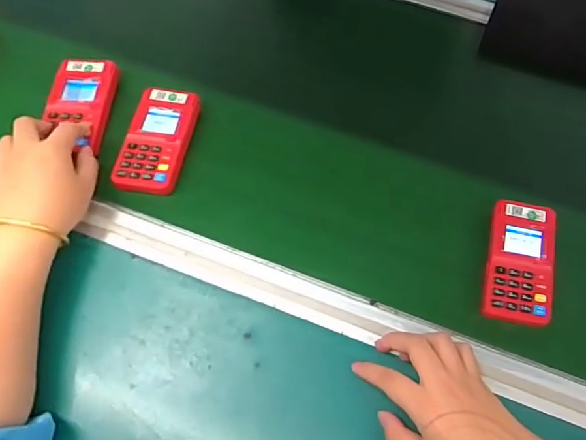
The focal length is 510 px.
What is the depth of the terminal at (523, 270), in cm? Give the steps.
Opposite edges: (529, 204), (514, 323)
Physical span ≈ 12.0 cm
Apparent span = sqrt((529 - 514)^2 + (323 - 204)^2) = 120 px
Depth = focal length * physical span / apparent span = 510 * 12.0 / 120 = 51.0 cm
